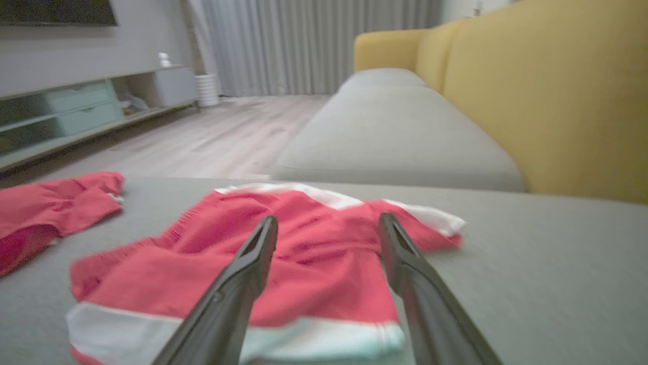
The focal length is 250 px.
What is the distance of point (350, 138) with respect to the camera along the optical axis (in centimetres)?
61.2

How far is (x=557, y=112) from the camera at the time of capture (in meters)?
0.452

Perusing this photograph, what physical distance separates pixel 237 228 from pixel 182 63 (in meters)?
3.619

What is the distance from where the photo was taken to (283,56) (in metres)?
3.385

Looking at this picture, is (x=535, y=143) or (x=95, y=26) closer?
(x=535, y=143)

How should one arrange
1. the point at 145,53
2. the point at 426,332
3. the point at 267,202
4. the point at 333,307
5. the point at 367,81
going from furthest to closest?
the point at 145,53
the point at 367,81
the point at 267,202
the point at 333,307
the point at 426,332

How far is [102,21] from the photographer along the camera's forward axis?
77.62 inches

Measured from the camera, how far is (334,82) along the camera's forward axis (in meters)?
3.441

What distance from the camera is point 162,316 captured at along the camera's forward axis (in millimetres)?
152

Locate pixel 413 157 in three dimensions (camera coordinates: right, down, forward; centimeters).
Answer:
(18.9, -9.6, 52.9)

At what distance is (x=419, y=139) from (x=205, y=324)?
2.008 ft

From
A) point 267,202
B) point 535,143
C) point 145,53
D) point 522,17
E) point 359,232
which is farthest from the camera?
point 145,53

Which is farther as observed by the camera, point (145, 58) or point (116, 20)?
point (145, 58)

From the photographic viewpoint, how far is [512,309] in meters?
0.182

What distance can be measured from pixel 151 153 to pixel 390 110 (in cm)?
173.3

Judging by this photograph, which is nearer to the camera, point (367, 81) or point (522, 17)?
point (522, 17)

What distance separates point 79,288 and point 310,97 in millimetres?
3433

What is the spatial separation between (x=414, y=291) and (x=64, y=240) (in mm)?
411

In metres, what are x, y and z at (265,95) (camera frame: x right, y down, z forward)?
(-0.872, -1.593, 3.684)

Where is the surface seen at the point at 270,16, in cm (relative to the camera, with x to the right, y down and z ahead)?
(-70.3, -241.2, 317.2)

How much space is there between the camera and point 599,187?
404mm

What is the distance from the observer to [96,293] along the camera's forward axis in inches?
6.07

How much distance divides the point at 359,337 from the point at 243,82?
413.6cm
